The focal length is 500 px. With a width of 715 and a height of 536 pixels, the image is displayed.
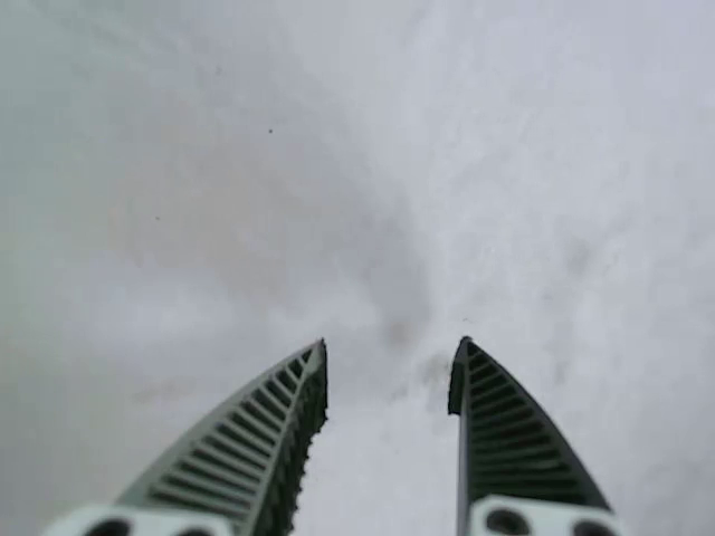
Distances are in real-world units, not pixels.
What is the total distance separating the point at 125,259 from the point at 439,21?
0.098m

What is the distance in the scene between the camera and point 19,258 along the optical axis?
131 mm

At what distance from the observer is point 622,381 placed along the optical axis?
0.138 metres

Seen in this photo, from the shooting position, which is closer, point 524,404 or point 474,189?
point 524,404

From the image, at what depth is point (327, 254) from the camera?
131 millimetres

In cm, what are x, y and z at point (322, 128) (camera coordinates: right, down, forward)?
(-0.9, -3.5, 12.5)

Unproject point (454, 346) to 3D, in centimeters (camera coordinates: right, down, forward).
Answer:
(2.6, 2.1, 13.6)

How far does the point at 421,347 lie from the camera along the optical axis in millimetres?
136

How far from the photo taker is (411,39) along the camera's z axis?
12.1 cm

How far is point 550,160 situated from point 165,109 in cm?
9.6

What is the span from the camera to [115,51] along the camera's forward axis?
122 mm

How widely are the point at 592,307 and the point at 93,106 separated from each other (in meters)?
0.137

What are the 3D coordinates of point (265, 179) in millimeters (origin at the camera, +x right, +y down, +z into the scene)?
(-23, -23, 127)

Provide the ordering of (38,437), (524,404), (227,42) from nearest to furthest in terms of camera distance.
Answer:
(524,404) → (227,42) → (38,437)

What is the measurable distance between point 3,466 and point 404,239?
130mm

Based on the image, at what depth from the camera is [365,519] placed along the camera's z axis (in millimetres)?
146

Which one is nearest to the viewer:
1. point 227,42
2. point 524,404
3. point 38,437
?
point 524,404

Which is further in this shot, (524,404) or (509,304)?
(509,304)

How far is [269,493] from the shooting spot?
0.273 feet

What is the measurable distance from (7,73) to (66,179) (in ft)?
0.093

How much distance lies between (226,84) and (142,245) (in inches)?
1.81

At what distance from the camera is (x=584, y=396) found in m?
0.139

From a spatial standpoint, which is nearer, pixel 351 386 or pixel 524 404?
pixel 524 404
